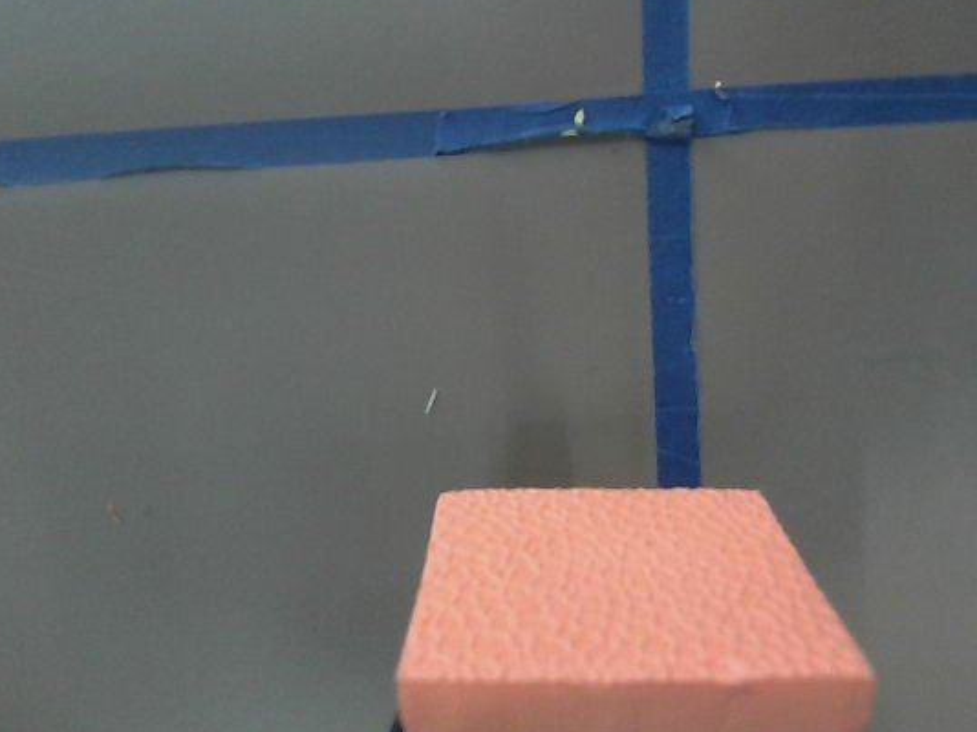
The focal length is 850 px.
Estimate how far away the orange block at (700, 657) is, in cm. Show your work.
True span: about 6.2 cm
Endpoints: (401, 657), (864, 657)
Span in pixels = 864 - 401 = 463 px
Depth = focal length * true span / span in pixels = 850 * 6.2 / 463 = 11.4 cm
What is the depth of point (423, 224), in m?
0.19
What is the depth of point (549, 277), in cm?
18.8
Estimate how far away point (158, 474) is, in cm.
19.3
